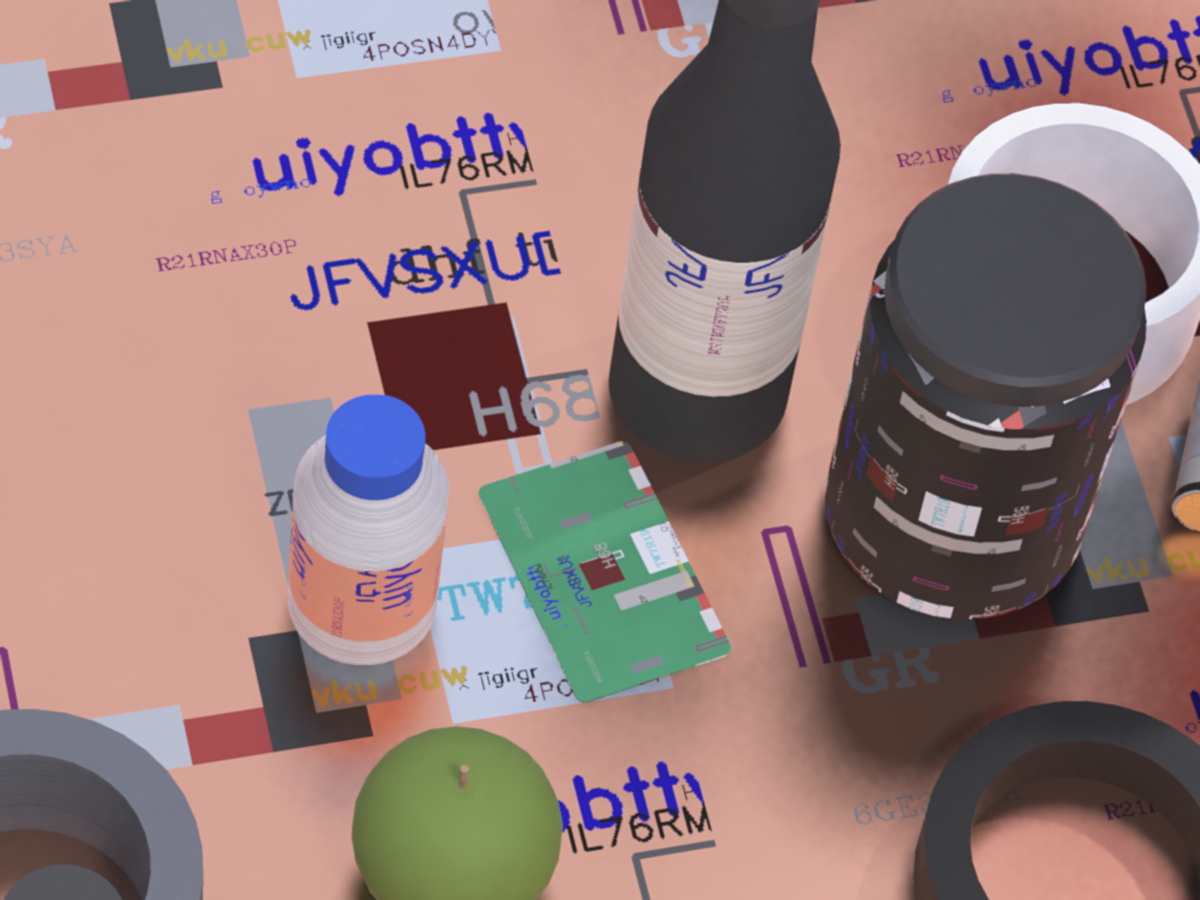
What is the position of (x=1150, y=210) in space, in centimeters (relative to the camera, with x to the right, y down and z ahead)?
(18.6, -8.1, 161.7)

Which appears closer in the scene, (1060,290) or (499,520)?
(1060,290)

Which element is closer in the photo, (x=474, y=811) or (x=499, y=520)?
(x=474, y=811)

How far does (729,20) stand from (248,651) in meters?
0.266

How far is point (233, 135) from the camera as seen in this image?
162.5 cm

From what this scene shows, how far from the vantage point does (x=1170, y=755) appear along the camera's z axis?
149.8 cm

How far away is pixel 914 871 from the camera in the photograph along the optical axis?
4.896 ft

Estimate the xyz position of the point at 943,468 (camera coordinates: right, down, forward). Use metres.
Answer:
(0.105, 0.006, 1.470)

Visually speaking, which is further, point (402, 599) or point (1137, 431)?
point (1137, 431)

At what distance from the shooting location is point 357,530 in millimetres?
1458

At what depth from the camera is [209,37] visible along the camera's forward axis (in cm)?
164.7

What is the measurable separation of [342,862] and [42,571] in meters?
0.140

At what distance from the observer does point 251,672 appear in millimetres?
1514

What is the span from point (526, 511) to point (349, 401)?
0.383 feet

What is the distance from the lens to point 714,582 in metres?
1.546

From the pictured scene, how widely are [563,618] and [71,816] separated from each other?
0.174 metres

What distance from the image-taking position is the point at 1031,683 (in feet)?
5.038
